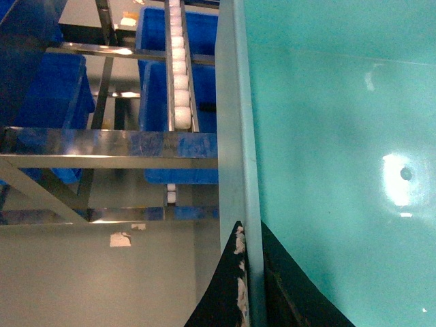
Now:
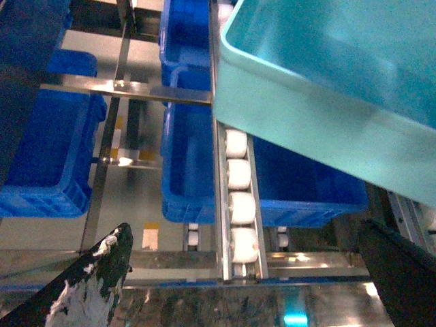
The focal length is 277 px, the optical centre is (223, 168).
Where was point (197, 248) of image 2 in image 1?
[176, 204]
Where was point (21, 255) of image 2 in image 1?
[26, 214]
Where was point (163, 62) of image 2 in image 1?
[138, 59]
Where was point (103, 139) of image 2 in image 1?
[93, 126]
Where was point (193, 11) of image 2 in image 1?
[163, 29]
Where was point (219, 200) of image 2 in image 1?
[168, 99]
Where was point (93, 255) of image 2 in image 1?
on the gripper
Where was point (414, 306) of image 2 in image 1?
on the gripper
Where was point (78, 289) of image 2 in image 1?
on the gripper
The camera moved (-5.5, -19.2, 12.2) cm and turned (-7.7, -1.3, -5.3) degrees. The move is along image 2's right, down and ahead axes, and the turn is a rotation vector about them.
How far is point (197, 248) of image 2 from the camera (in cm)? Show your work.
Same point in image 1: (176, 204)
Lens distortion: small
Corrected for the turn = (176, 204) rotated by (7.7, 1.3, 5.3) degrees = (181, 162)
Parallax in y = 162 - 248 = -86 px
Pixels from centre = 162 - 168 = -6 px
Depth = (focal length * move down - pixels from centre * move ahead) / parallax = (277 * (-19.2) - (-6) * 12.2) / (-86) = (-5318.4 - (-73.2)) / (-86) = -5245.2 / (-86) = 61.0 cm
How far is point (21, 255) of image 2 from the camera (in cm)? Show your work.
Same point in image 1: (26, 214)
Lens distortion: small
Corrected for the turn = (26, 214) rotated by (7.7, 1.3, 5.3) degrees = (35, 158)
Parallax in y = 158 - 255 = -97 px
Pixels from centre = 158 - 168 = -10 px
Depth = (focal length * move down - pixels from centre * move ahead) / parallax = (277 * (-19.2) - (-10) * 12.2) / (-97) = (-5318.4 - (-122)) / (-97) = -5196.4 / (-97) = 53.6 cm
